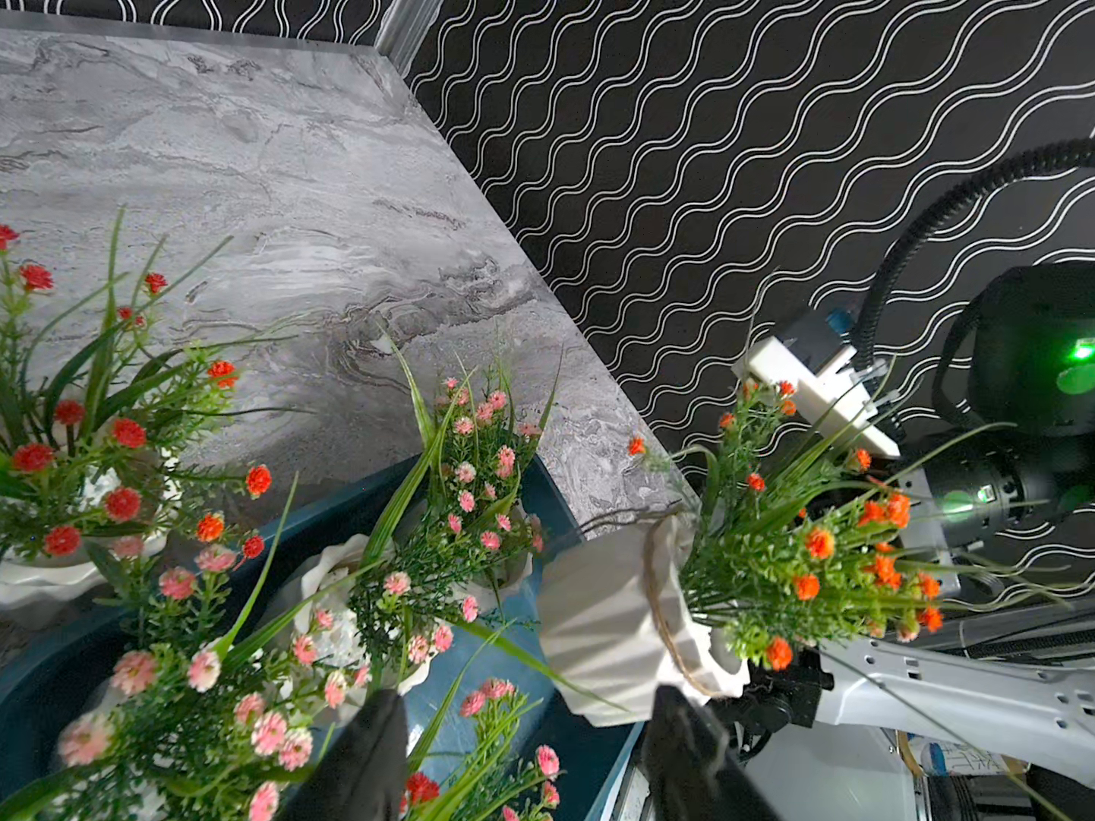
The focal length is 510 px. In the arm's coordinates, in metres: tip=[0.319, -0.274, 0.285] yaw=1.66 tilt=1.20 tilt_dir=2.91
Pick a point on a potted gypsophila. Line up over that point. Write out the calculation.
Potted gypsophila: pixel (53, 469)
Spot straight below the gripper: (314, 767)
Offset right in the picture ≈ -0.100 m
Offset up in the picture ≈ 0.074 m
Picture right, in the arm's axes = (cos(yaw), sin(yaw)) = (cos(1.66), sin(1.66)) = (-0.089, 0.996)
Picture up, in the arm's axes = (-sin(yaw), cos(yaw)) = (-0.996, -0.089)
Move = offset right * picture right + offset up * picture up = -0.100 * (-0.089, 0.996) + 0.074 * (-0.996, -0.089) = (-0.065, -0.106) m
Goal = tip + move = (0.319, -0.274) + (-0.065, -0.106) = (0.254, -0.380) m
Distance to move = sqrt((-0.065)^2 + (-0.106)^2) = 0.124 m
Lined up to begin with (within 0.02 m)? 0.124 >= 0.02, so no
